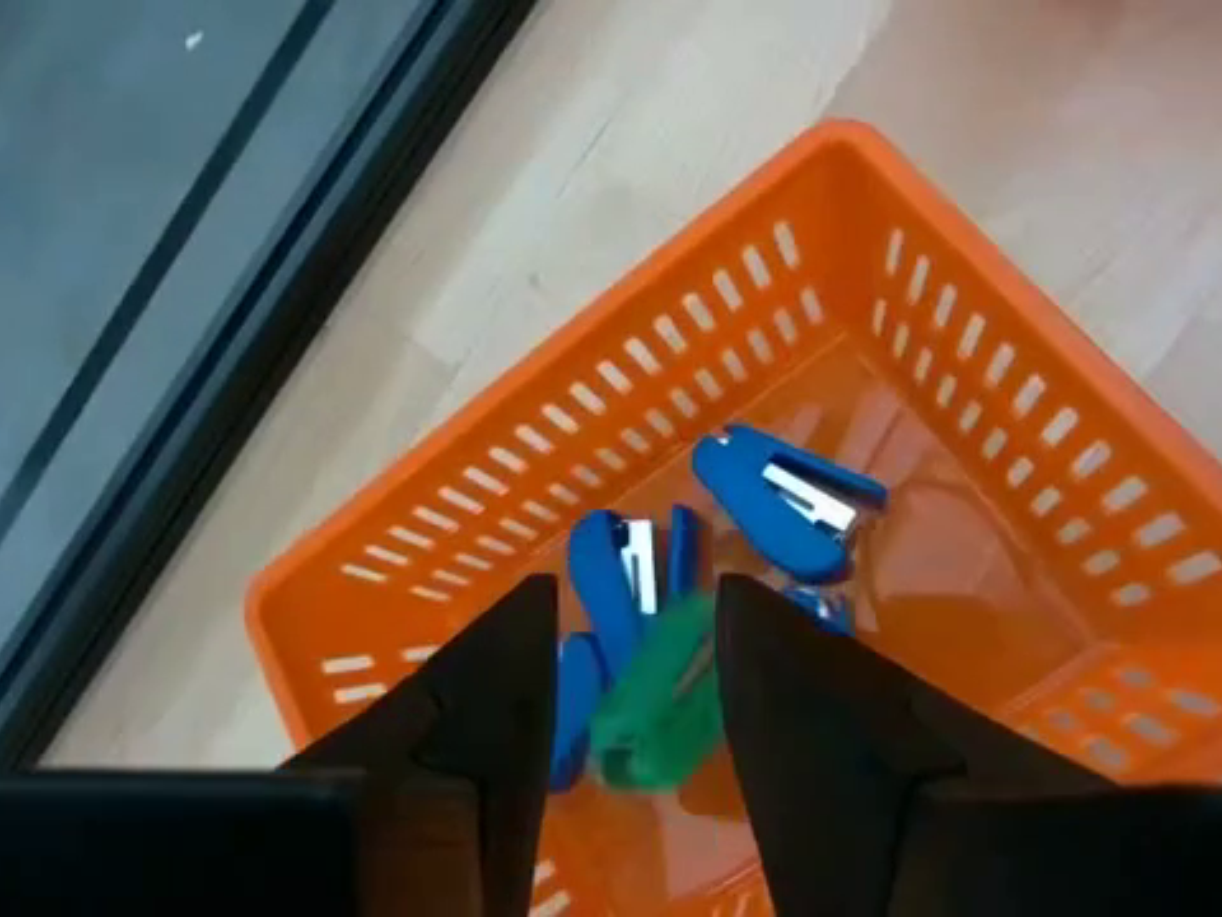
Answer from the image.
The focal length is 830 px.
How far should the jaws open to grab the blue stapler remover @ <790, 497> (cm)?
Somewhere near 2.3 centimetres.
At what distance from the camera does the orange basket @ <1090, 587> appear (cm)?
That's 15.7 centimetres.
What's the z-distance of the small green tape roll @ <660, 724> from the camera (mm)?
168 millimetres.
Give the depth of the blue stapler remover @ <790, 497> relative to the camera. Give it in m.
Close to 0.173 metres.
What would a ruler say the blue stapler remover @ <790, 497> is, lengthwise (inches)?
1.4 inches, roughly.
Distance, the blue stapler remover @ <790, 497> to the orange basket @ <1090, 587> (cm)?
The distance is about 5.9 centimetres.
